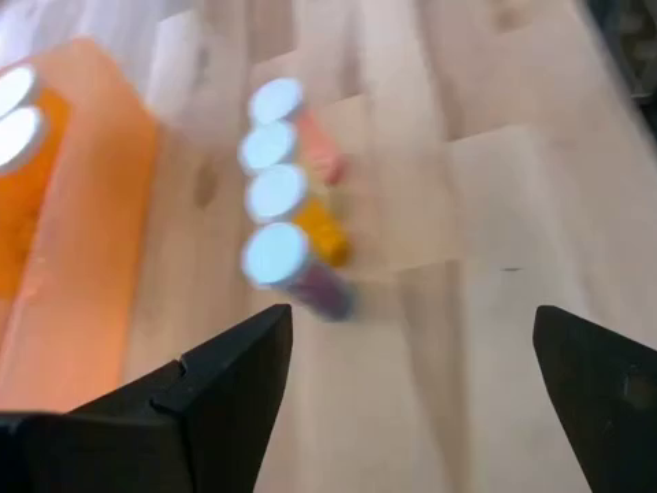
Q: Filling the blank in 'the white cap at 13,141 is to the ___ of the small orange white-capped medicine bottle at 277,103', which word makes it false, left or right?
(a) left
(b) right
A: b
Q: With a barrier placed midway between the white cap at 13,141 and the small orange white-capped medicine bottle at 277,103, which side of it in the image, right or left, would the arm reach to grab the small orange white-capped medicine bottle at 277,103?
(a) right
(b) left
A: a
